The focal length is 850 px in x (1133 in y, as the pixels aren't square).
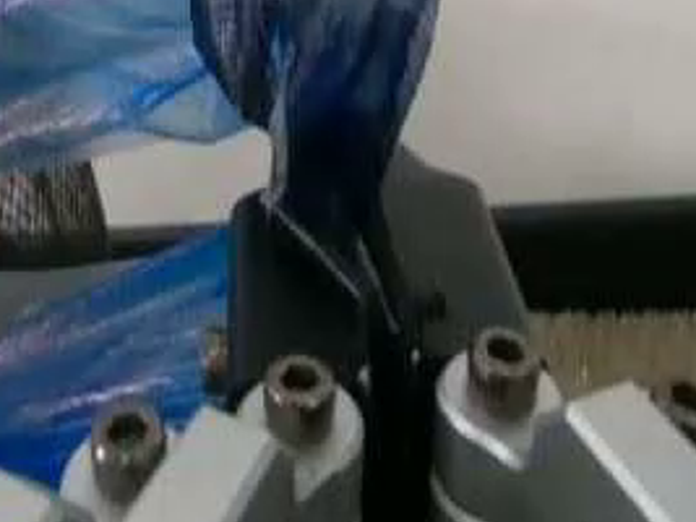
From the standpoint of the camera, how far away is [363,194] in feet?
0.378

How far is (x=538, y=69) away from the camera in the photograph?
1.446 ft

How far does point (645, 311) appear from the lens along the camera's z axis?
0.473 m

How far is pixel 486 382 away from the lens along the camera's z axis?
0.096 m

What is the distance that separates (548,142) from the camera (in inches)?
17.95

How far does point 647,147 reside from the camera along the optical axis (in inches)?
17.51

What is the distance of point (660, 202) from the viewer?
453 millimetres

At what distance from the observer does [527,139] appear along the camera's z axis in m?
0.458

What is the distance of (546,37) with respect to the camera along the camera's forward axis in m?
0.432
